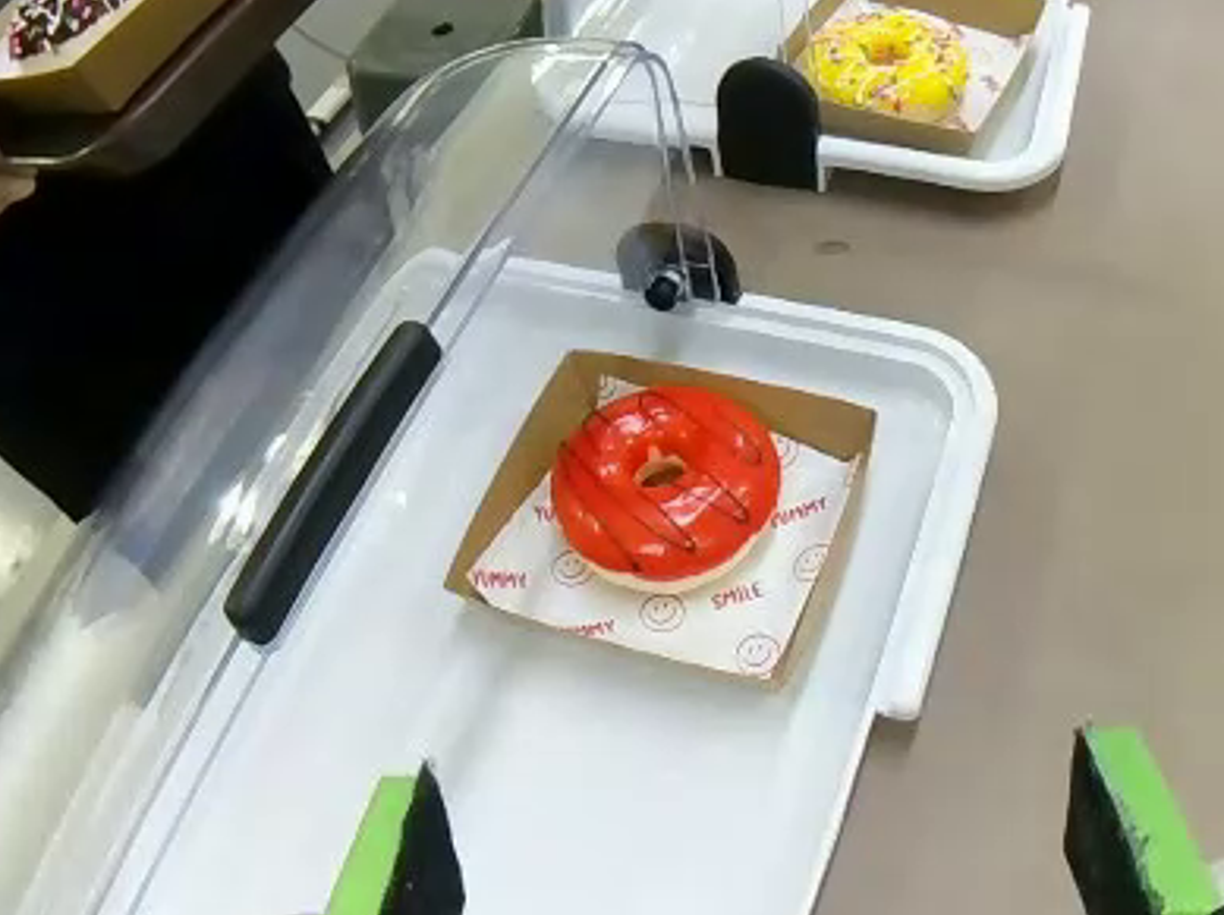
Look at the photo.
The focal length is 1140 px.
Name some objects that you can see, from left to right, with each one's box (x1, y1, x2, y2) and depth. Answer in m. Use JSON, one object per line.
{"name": "brown cardboard box", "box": [444, 349, 875, 689], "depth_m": 0.476}
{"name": "red frosted donut", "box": [551, 387, 780, 591], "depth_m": 0.445}
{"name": "yellow frosted donut", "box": [802, 9, 969, 123], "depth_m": 0.620}

